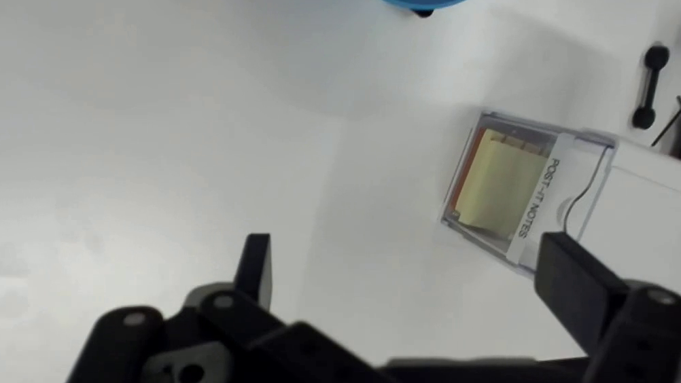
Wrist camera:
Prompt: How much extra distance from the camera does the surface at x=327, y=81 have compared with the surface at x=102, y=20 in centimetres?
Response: Around 7.8 centimeters deeper.

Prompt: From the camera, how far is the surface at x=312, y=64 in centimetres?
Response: 36.5 centimeters or so.

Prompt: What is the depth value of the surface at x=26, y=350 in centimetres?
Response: The depth is 34.3 centimeters.

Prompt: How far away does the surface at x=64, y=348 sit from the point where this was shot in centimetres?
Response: Estimated at 35.4 centimeters.

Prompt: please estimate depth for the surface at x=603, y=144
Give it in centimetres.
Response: The surface at x=603, y=144 sits about 34.2 centimeters away.

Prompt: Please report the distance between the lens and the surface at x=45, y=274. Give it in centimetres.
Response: That's 33.1 centimeters.

